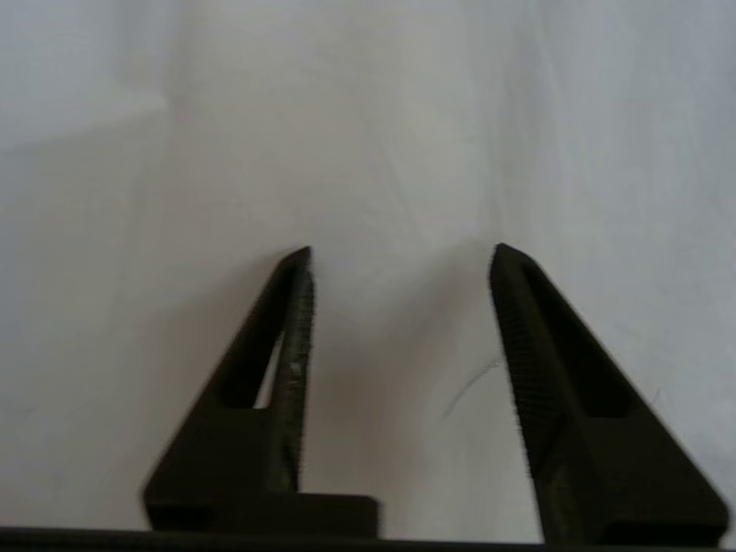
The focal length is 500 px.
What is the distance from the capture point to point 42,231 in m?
0.126

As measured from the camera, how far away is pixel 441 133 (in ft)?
0.408

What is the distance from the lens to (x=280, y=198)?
5.00 inches

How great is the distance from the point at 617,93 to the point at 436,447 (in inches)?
4.03

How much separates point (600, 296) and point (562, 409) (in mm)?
56

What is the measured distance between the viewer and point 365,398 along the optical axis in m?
0.134

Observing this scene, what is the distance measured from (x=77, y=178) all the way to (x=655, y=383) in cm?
16.2

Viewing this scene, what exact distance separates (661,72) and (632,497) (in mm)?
106

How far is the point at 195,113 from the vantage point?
125mm

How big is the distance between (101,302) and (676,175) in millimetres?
152

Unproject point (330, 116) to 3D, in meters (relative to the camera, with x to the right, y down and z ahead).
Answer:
(-0.010, -0.040, 0.125)

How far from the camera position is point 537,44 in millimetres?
123

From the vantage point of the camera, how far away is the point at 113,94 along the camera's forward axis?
0.409ft

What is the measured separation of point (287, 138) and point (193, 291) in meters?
0.047

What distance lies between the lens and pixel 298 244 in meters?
0.128

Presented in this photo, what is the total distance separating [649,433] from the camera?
0.079m

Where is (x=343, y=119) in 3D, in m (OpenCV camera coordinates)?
(-0.006, -0.039, 0.125)

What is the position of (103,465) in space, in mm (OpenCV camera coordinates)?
(-71, 51, 130)
